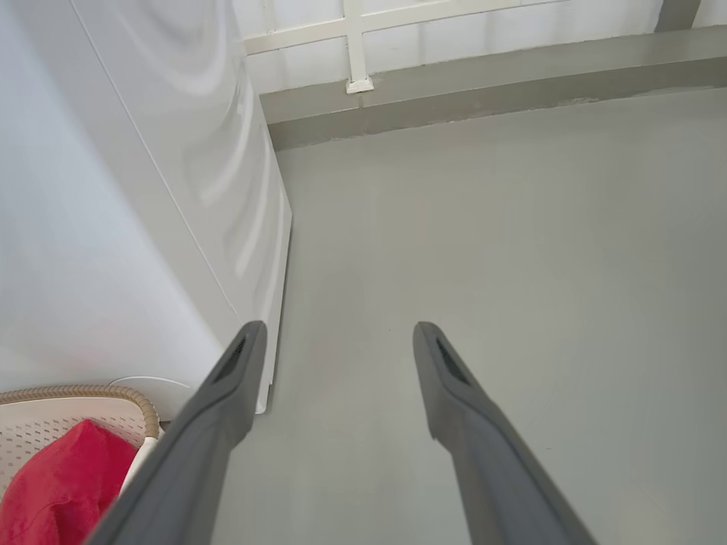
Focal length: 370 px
| the spot at [386, 393] depth (from camera) | 18.9 inches |
| the spot at [397, 36] depth estimate | 45.8 inches |
| the spot at [563, 440] camera distance | 16.5 inches |
| nearest pick (the spot at [16, 105], the spot at [166, 271]) | the spot at [16, 105] |
